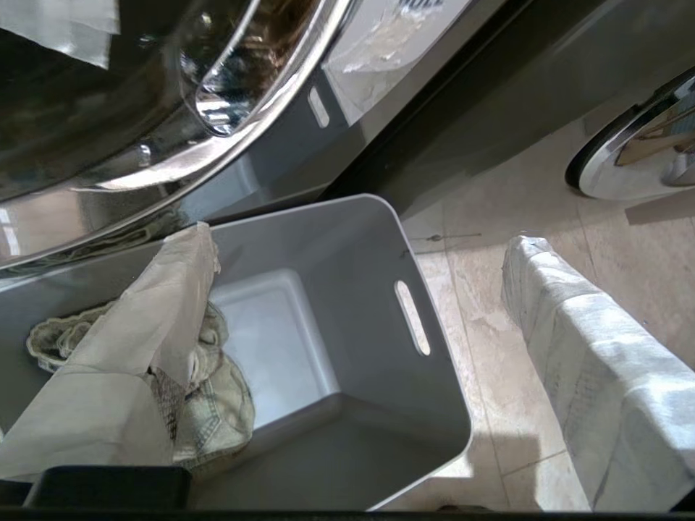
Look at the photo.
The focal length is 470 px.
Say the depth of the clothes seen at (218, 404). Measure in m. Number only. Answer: 0.555
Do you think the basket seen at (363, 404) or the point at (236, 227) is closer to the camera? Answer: point at (236, 227)
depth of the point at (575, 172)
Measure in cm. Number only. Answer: 42.8
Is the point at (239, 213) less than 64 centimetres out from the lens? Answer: Yes
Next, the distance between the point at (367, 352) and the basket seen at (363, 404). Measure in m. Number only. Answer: 0.087
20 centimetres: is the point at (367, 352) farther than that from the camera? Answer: Yes
